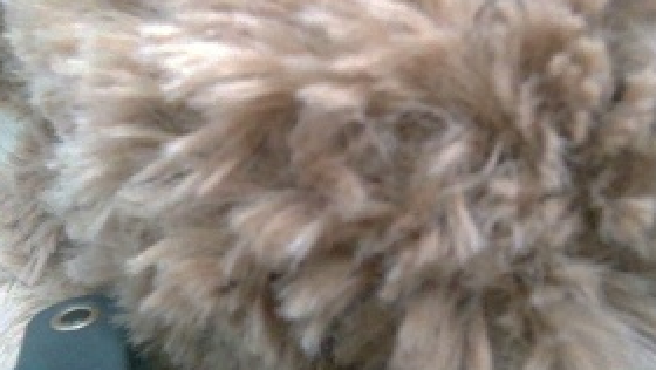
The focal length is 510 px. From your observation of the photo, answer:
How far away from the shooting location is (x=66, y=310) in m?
0.08

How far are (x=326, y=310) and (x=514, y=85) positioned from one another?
3.4cm

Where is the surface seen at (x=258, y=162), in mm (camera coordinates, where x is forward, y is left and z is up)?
(63, 8, 3)

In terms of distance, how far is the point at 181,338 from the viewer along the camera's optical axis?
0.07 metres

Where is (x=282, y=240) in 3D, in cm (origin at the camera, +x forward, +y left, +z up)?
(6.0, 0.5, -0.6)

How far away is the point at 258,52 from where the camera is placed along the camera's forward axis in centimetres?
6.3

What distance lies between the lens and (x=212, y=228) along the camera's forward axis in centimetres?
6.5

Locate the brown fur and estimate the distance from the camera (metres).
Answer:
(420, 186), 0.058 metres

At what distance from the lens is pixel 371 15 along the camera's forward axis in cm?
6.0

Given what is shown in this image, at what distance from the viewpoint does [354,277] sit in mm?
60

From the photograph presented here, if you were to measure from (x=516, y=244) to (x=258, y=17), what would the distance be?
4.1cm

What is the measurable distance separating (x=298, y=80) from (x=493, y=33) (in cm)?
2.3

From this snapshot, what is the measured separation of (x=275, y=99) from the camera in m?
0.06

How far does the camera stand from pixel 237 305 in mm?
63
